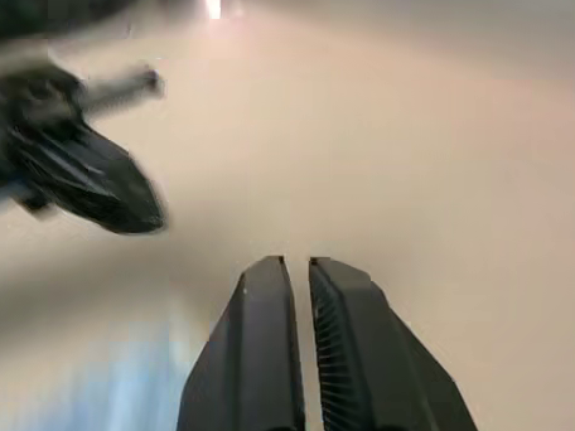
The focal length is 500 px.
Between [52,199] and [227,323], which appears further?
[52,199]

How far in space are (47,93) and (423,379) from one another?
19.5 cm

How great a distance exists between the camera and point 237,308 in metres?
0.076

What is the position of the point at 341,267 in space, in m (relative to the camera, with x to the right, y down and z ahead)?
(0.009, 0.009, 0.091)

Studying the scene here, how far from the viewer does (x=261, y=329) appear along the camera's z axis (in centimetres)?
7.1

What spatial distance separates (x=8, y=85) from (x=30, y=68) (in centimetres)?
1.3

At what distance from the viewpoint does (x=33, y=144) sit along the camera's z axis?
19.6 cm

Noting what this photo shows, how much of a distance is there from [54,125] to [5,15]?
45 mm

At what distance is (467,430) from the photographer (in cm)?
6.5

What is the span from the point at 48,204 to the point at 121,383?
9.3 cm

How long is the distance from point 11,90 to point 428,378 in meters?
0.199

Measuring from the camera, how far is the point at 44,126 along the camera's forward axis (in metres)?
0.198

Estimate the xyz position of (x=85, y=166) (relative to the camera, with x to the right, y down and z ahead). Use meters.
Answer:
(-0.080, -0.019, 0.192)

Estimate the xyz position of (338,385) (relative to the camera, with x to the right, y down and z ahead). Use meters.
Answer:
(0.007, 0.024, 0.072)

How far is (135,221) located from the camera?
7.40 inches

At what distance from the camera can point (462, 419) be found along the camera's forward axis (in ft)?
0.216

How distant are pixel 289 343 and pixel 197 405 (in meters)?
0.015

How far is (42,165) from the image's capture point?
0.195 meters

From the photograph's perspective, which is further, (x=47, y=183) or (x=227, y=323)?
(x=47, y=183)

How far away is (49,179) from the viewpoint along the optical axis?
196mm
